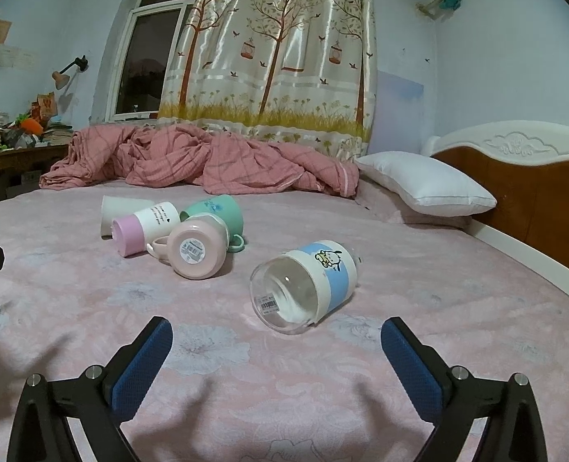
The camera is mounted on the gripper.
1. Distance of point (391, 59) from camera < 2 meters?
yes
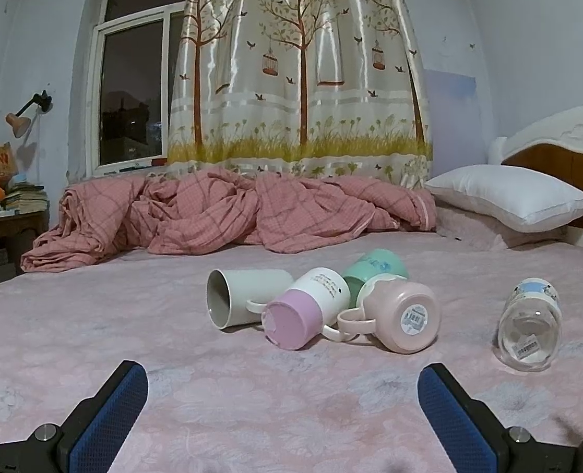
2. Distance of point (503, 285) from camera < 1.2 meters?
yes
